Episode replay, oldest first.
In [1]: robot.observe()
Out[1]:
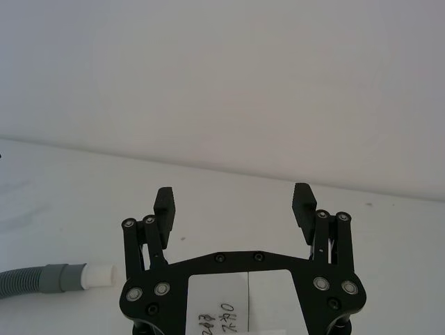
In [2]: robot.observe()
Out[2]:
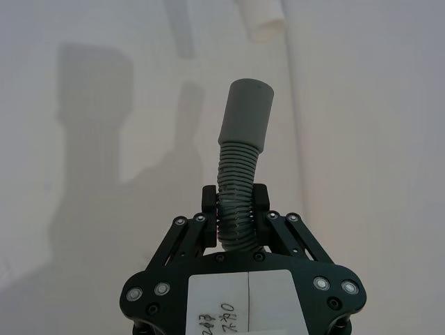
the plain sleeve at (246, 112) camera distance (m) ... 0.17
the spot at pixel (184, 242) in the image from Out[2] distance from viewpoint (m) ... 0.14
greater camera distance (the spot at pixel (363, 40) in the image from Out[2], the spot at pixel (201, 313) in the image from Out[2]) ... spot at pixel (363, 40) in the image from Out[2]
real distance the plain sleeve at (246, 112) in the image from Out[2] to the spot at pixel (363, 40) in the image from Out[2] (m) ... 0.28
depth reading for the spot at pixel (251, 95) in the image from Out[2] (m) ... 0.17
